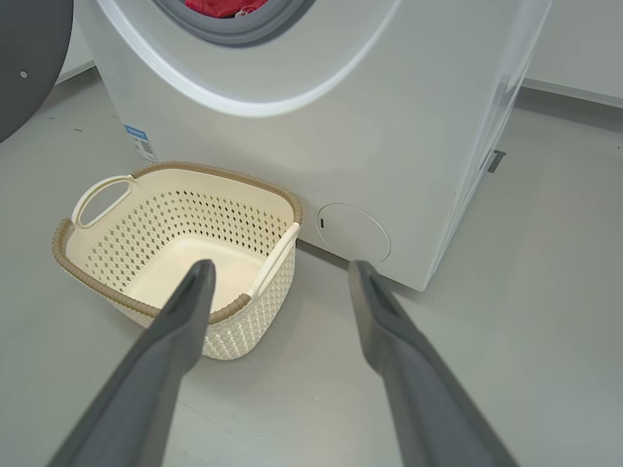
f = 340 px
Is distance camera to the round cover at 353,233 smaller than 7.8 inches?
nope
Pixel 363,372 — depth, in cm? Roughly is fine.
Somewhere near 43 centimetres.
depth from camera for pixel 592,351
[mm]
Roughly 455 millimetres.
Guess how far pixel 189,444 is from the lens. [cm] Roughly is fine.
About 36 centimetres.
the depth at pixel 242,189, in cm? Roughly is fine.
Maybe 49 centimetres.
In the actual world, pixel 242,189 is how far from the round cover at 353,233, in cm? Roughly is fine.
17 centimetres or so.
